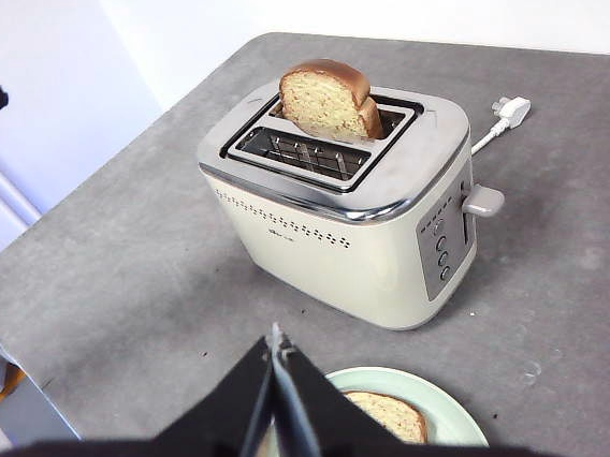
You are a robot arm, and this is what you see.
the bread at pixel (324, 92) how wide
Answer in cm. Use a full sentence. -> The physical width of the bread at pixel (324, 92) comes out to 6.5 centimetres.
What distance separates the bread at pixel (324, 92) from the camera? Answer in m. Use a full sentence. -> The distance between the lens and the bread at pixel (324, 92) is 0.433 metres.
